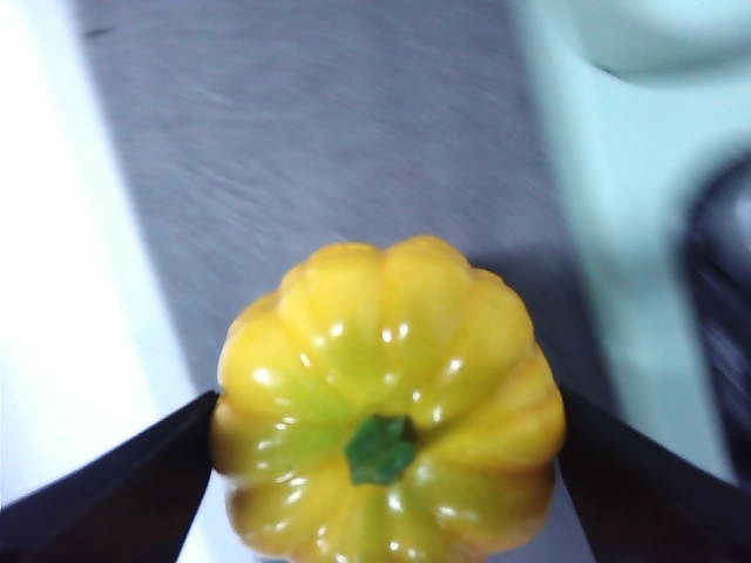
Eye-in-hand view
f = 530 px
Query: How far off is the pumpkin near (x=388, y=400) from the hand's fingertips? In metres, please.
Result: 0.03
